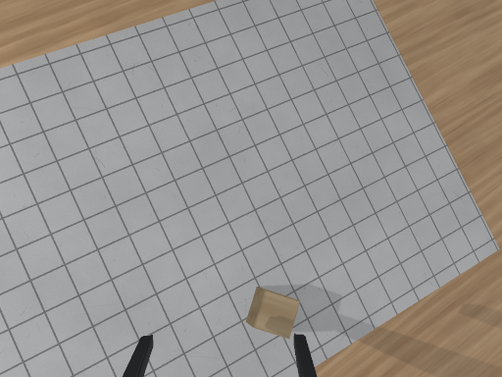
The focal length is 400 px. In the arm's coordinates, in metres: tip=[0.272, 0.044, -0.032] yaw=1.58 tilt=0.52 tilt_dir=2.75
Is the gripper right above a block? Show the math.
Block: pixel (273, 312)
Going straight down, the gripper lands at: (204, 315)
Error right in the image ≈ 0.034 m
Error up in the image ≈ 0.004 m
Image right, in the arm's axes = (cos(yaw), sin(yaw)) = (cos(1.58), sin(1.58)) = (-0.009, 1.000)
Image up, in the arm's axes = (-sin(yaw), cos(yaw)) = (-1.000, -0.009)
Move = error right × image right + error up × image up = 0.034 × (-0.009, 1.000) + 0.004 × (-1.000, -0.009) = (-0.004, 0.034) m
New position = tip + move = (0.272, 0.044) + (-0.004, 0.034) = (0.268, 0.078) m
Distance to move = √((-0.004)² + 0.034²) = 0.034 m
Lined up (within 0.02 m)? 0.034 ≥ 0.02, so no
